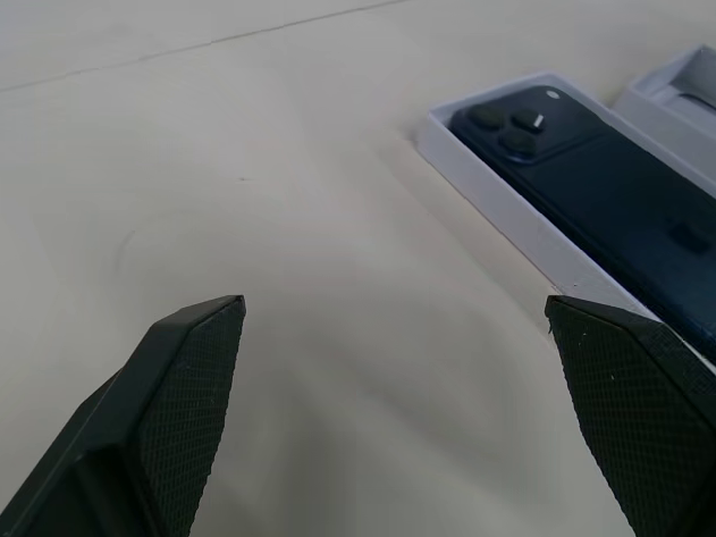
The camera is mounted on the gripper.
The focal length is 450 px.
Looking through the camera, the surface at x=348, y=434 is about 12.2 cm away.
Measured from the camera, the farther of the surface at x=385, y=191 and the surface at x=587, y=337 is the surface at x=385, y=191.
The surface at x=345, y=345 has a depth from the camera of 13.8 cm.
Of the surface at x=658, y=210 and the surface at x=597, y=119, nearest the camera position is the surface at x=658, y=210.
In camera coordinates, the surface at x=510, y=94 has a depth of 21.0 cm.
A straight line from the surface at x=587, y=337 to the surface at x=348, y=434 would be 6.7 cm long.
